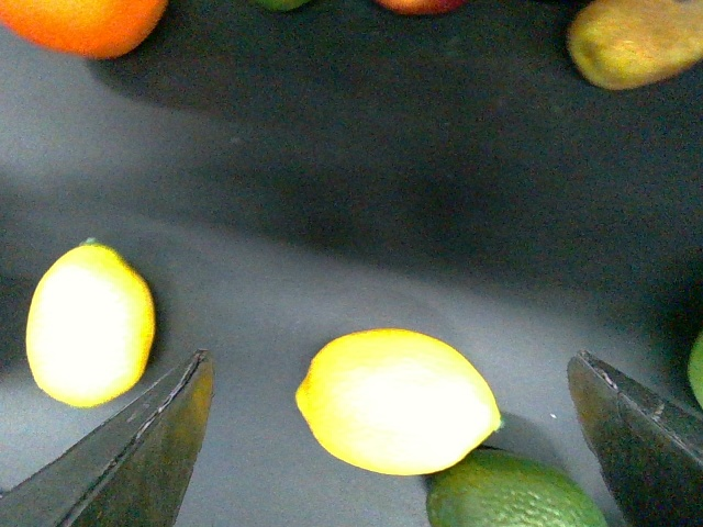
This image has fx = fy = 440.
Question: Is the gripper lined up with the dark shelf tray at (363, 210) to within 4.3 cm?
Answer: Yes

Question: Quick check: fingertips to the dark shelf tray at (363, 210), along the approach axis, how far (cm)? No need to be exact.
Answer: 15 cm

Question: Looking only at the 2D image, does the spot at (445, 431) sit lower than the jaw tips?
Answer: Yes

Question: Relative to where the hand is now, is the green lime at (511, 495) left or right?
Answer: Right

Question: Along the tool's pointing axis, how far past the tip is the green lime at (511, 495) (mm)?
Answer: 40 mm

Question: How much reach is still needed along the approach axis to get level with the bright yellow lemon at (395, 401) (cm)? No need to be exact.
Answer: 6 cm

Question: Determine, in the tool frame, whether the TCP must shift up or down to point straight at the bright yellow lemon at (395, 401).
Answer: Down

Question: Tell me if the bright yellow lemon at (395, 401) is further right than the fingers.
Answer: Yes

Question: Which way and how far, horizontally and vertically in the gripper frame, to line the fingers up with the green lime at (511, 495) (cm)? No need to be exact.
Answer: Right: 6 cm and down: 11 cm

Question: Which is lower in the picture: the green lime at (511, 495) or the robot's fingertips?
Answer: The green lime at (511, 495)

